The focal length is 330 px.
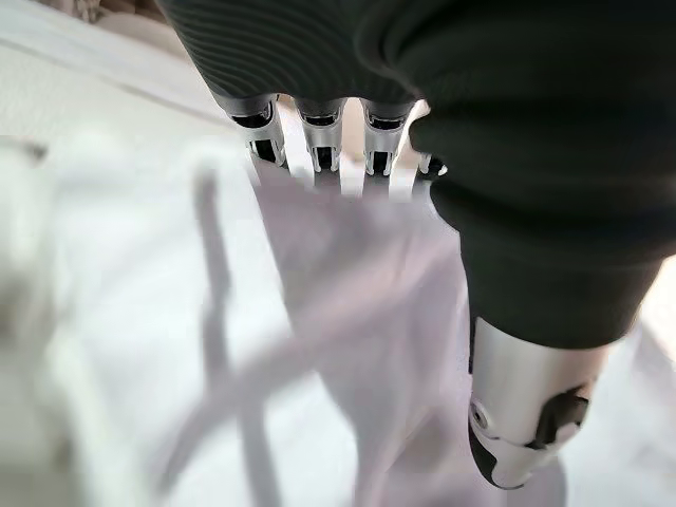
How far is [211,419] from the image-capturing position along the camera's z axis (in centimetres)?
11.3

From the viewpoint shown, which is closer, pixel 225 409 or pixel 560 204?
pixel 560 204

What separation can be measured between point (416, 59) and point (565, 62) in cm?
2.1

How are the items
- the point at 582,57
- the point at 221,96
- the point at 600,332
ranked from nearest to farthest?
the point at 582,57 → the point at 600,332 → the point at 221,96

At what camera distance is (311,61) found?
6.6 centimetres

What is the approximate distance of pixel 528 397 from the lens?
71 mm

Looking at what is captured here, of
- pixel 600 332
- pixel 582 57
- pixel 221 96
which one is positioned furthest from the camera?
pixel 221 96

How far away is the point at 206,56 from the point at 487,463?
0.396ft

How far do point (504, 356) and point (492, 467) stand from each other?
3.9 cm

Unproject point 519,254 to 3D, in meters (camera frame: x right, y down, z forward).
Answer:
(0.028, -0.003, 0.054)

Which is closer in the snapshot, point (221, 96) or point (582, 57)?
point (582, 57)

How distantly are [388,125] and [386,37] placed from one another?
7.2 cm

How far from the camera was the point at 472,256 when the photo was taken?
6.2 cm

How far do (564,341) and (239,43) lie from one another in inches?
3.35

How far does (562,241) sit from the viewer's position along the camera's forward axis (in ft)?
0.161

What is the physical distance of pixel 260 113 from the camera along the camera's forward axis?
116mm

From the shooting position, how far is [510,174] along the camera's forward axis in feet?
0.164

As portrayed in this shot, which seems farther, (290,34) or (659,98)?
(290,34)

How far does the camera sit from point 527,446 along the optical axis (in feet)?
0.260

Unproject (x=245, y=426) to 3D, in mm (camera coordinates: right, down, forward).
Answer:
(-34, 52, 112)

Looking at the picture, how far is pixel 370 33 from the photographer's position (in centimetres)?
5.2

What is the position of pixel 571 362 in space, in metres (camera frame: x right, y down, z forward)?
(0.044, 0.018, 0.064)
